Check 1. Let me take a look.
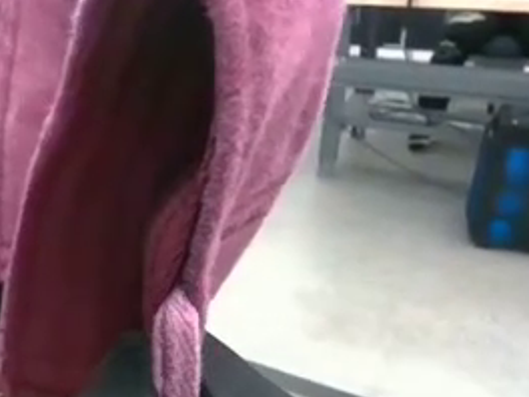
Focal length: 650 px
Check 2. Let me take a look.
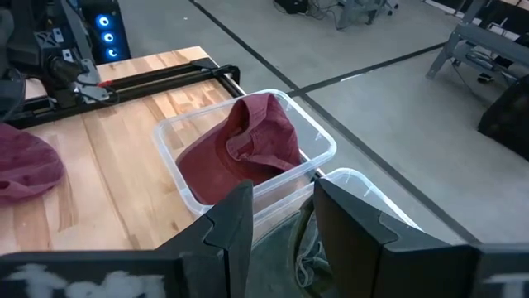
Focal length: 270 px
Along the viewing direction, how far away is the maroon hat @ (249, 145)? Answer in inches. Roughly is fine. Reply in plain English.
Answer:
I'd say 17 inches.
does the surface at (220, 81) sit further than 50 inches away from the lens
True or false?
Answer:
False
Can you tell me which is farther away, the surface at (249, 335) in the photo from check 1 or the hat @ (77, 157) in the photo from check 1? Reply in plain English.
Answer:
It would be the surface at (249, 335) in the photo from check 1.
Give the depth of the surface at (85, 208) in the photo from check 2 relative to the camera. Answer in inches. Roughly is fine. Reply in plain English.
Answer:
19 inches from the camera.
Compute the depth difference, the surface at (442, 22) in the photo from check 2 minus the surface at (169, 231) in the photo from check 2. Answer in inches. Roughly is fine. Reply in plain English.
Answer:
Around 134 inches, I think.
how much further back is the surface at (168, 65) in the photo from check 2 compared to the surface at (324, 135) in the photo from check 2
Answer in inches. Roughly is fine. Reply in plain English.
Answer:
Depth difference is 13 inches.
